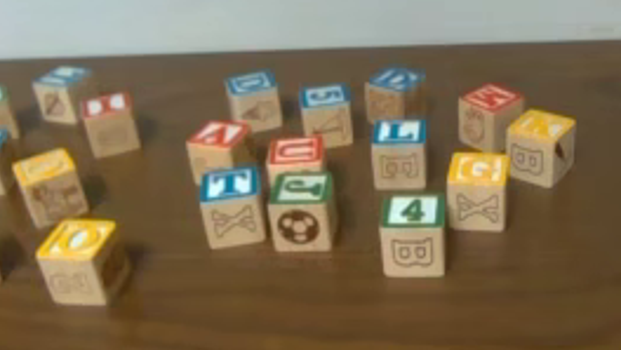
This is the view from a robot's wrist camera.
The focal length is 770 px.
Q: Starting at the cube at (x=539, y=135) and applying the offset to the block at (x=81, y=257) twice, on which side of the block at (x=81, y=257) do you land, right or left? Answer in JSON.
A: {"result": "left"}
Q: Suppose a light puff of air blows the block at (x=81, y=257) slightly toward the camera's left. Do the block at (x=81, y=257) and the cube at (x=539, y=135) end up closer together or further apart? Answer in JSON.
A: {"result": "further apart"}
